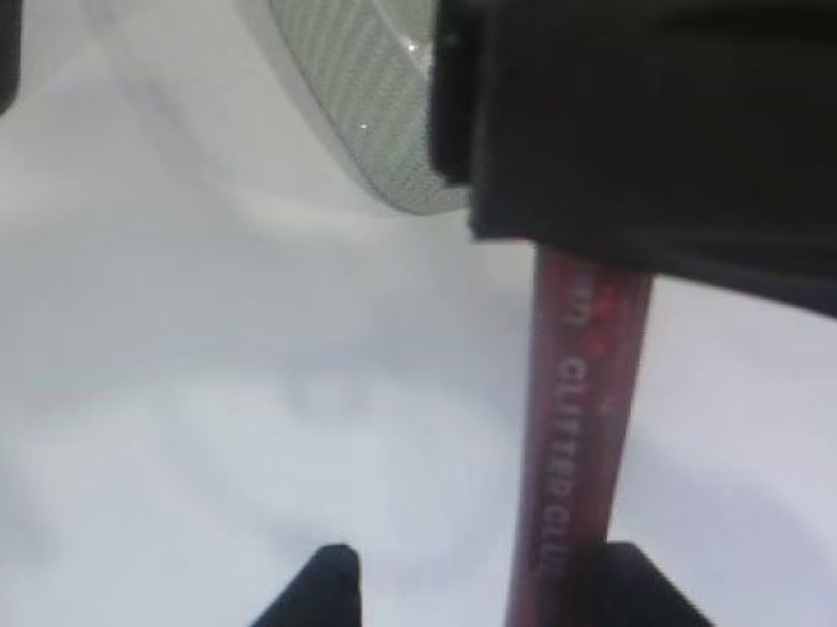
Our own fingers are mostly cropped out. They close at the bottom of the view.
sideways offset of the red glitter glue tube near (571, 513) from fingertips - 1.3cm to the right.
